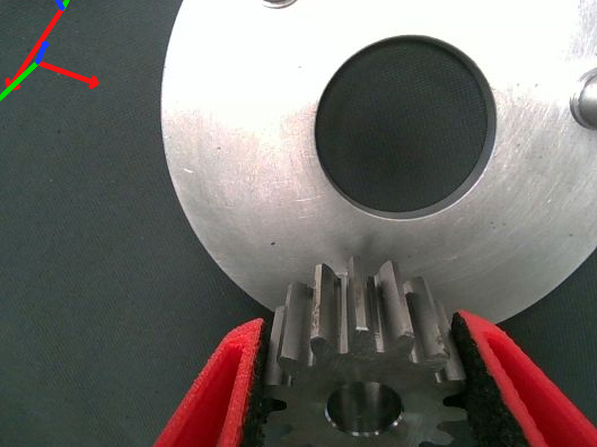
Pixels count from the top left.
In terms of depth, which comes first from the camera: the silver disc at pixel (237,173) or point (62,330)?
The silver disc at pixel (237,173).
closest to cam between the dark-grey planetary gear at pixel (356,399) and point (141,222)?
The dark-grey planetary gear at pixel (356,399).
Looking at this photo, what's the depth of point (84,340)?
15.4 cm.
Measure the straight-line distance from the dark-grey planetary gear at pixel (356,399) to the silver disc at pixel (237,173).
6.9 cm.
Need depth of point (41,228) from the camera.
14.2 cm.
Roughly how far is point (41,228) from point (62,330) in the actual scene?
3.7 cm.
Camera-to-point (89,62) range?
12.6 cm.
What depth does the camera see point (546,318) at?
13.8 cm.
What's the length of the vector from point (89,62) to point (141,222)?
4.9 cm.
